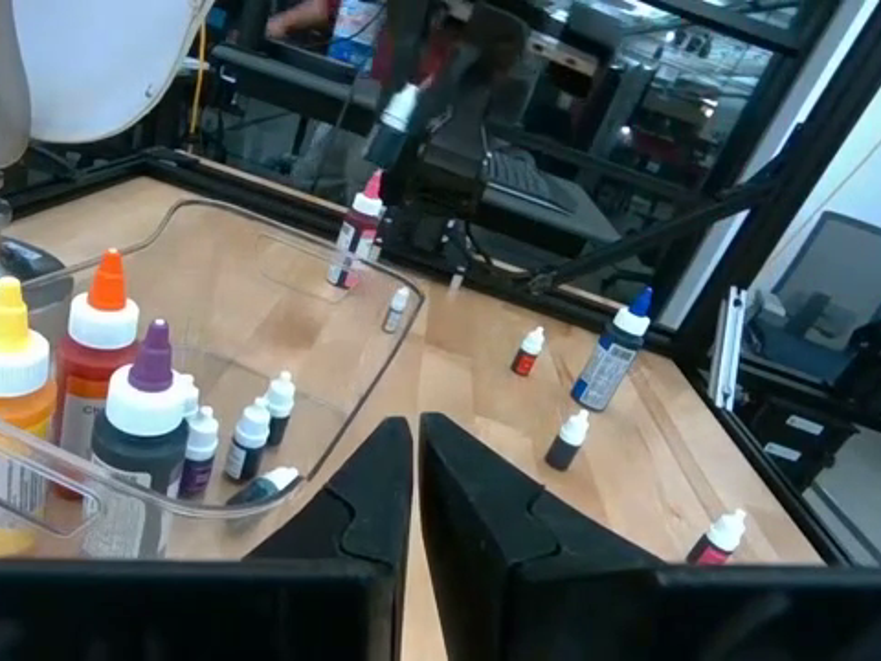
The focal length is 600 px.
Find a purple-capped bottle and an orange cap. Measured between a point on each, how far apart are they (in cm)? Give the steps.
Purple-capped bottle: at (140, 428), depth ≈ 22.0 cm
Orange cap: at (107, 292), depth ≈ 25.0 cm
Gap in the image plane ≈ 5.8 cm
Depth gap = 25.0 − 22.0 = 3.0 cm
Distance = √(gap in the image plane² + depth gap²) = √(5.8² + 3.0²) = 6.5 cm
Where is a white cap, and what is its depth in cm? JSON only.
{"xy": [254, 419], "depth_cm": 31.5}
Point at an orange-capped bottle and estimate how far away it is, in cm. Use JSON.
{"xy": [98, 347], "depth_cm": 25.5}
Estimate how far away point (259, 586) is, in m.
0.03
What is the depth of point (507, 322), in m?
0.70
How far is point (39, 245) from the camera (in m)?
0.51
